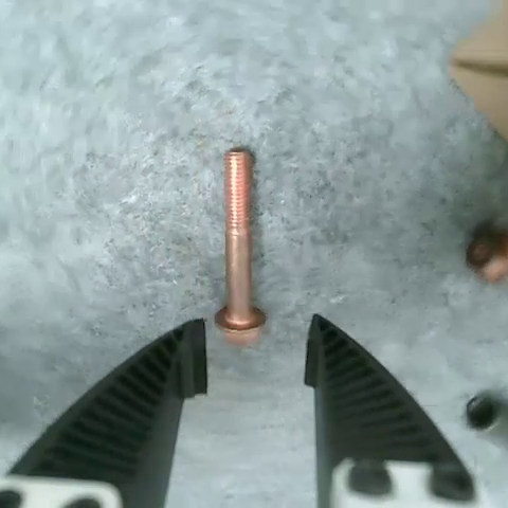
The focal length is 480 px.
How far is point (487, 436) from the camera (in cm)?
21.2
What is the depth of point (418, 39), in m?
0.154
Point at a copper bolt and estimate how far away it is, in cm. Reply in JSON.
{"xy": [237, 241], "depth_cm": 17.9}
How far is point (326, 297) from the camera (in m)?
0.196
